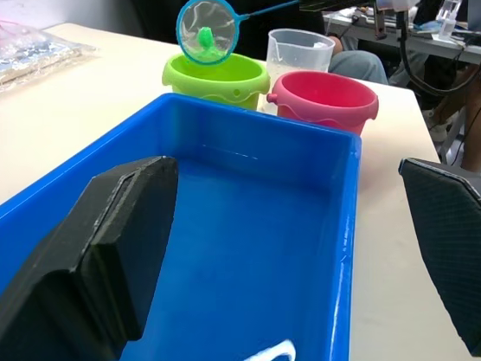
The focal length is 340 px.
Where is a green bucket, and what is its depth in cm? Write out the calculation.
Pixel: (246, 81)
Edge pixels: (166, 64), (268, 87)
Apparent span = √((268 − 166)² + (87 − 64)²) = 105 px
True span ≈ 10.8 cm
Depth = focal length × true span / apparent span = 340 × 10.8 / 105 = 35.0 cm
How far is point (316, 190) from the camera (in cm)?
33.7
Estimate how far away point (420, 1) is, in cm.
31.8
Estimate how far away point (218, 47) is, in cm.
37.8
